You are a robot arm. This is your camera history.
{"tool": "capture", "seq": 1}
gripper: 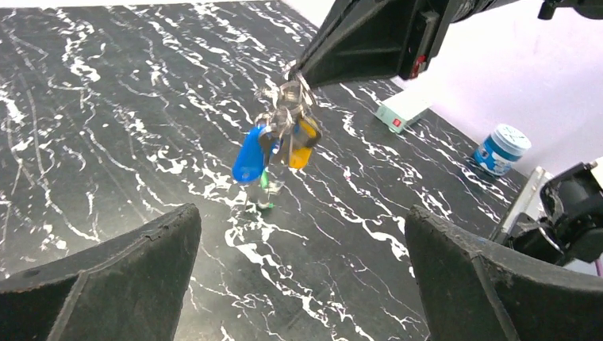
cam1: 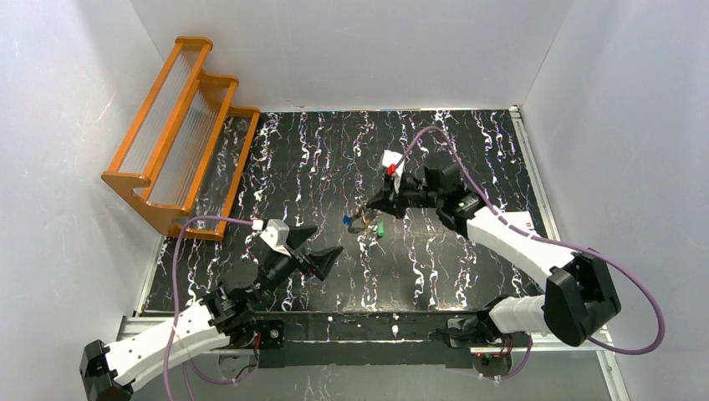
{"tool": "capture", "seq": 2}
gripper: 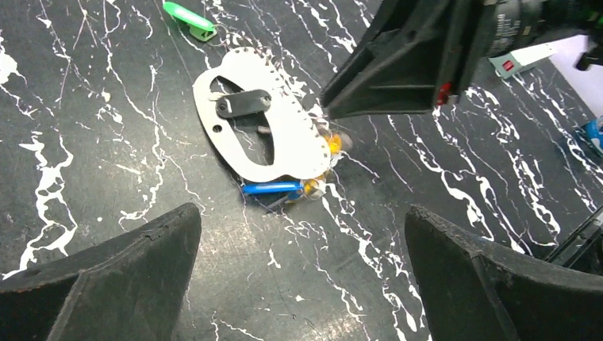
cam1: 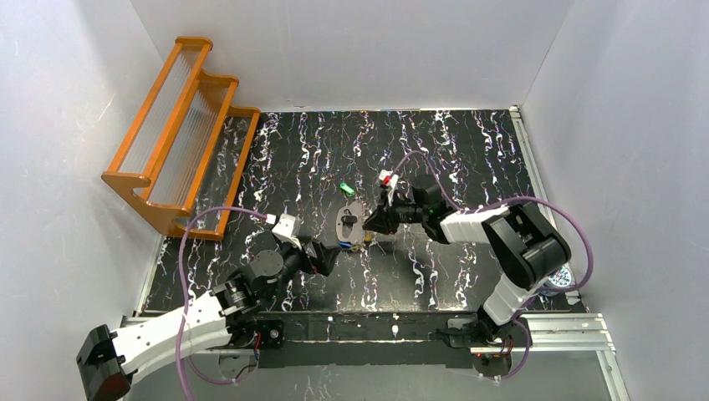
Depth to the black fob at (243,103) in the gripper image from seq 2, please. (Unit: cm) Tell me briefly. Somewhere near 30.0cm.
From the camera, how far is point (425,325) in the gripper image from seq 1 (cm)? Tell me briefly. 35.4cm.
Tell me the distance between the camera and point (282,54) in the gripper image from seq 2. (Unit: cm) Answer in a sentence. That's 35.8cm.
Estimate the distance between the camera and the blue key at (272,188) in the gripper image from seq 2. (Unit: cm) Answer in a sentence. Its depth is about 27.1cm.
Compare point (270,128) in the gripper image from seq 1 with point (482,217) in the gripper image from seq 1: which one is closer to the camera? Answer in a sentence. Point (270,128) in the gripper image from seq 1 is nearer the lens.
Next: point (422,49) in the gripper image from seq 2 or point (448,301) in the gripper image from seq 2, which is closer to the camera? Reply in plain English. Point (448,301) in the gripper image from seq 2, by the look of it.
